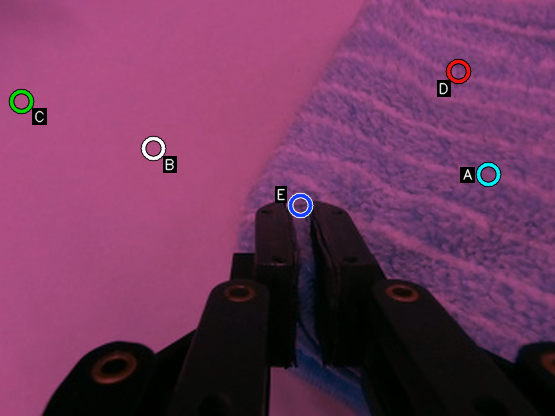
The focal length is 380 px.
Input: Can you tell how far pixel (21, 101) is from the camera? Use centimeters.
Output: Somewhere near 17.3 cm.
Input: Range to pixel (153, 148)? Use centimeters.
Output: That's 15.2 cm.
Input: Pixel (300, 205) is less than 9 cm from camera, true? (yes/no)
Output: No.
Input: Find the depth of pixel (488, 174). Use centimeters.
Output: That's 11.1 cm.
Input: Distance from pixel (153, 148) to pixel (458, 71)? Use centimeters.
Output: My estimate is 12.4 cm.
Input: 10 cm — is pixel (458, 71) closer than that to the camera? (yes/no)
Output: No.
